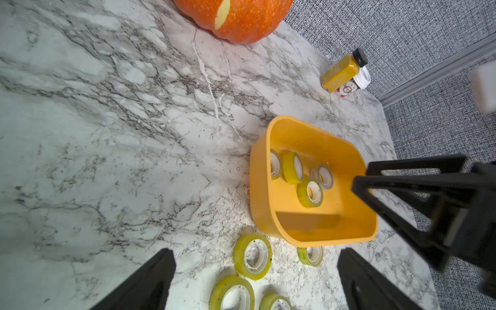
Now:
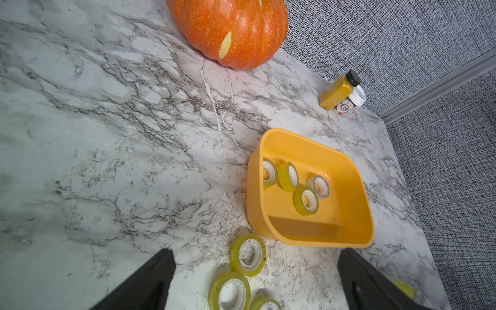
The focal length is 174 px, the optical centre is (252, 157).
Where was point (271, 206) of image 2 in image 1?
[276, 200]
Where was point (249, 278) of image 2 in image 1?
[254, 282]
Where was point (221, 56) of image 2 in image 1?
[217, 26]
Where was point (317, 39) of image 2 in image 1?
[322, 10]
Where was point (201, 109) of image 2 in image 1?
[195, 91]
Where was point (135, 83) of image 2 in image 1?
[111, 57]
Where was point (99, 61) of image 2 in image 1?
[61, 25]
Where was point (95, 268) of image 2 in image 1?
[78, 289]
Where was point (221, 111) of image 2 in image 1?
[218, 94]
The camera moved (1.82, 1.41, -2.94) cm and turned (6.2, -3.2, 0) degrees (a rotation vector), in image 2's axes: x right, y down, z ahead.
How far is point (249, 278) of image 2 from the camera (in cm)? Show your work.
In image 1: (254, 282)
Lens distortion: small, but non-square pixels can throw off triangulation
Estimated depth ≈ 22.7 cm
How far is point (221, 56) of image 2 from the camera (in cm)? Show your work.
In image 1: (217, 26)
Lens distortion: small, but non-square pixels can throw off triangulation
Estimated depth ≈ 30.4 cm
